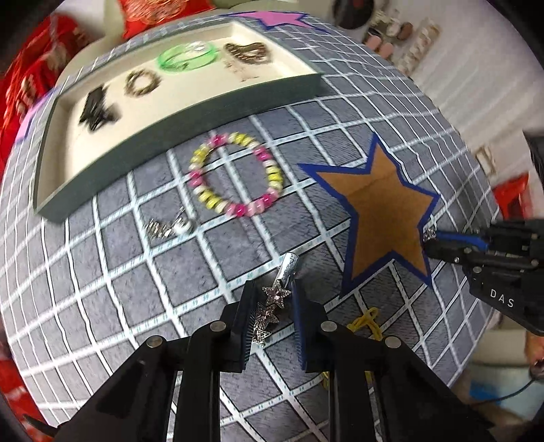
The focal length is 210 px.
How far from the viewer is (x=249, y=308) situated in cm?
9.3

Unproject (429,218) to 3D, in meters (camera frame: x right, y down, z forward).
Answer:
(0.155, -0.014, 0.168)

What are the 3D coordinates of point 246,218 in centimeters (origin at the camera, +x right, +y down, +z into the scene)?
(-1.9, -1.0, 14.0)

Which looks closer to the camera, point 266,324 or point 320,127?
point 266,324

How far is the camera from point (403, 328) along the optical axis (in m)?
0.135

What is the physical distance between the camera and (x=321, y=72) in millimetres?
155

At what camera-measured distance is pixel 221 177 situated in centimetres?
14.6

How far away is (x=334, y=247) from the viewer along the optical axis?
0.145 m

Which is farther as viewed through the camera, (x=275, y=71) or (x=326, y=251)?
(x=275, y=71)

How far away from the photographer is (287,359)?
118 mm

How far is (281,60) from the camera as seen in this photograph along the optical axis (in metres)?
0.186

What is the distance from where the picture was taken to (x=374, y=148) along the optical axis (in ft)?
0.589

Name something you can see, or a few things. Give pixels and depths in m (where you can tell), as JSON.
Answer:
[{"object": "brown chain", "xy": [246, 51]}, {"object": "green bangle", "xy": [186, 56]}, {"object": "small silver trinket", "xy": [172, 227], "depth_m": 0.131}, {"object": "yellow cord", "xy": [366, 321]}, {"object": "grey cloth", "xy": [112, 292], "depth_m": 0.111}, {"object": "shallow tray", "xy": [191, 112], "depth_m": 0.126}]

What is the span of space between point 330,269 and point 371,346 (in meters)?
0.075

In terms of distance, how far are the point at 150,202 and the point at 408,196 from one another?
223 mm

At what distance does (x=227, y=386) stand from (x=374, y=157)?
22.5 cm

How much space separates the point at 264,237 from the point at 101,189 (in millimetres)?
142

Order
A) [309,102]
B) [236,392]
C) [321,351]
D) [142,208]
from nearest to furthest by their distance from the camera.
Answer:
[321,351] → [236,392] → [142,208] → [309,102]
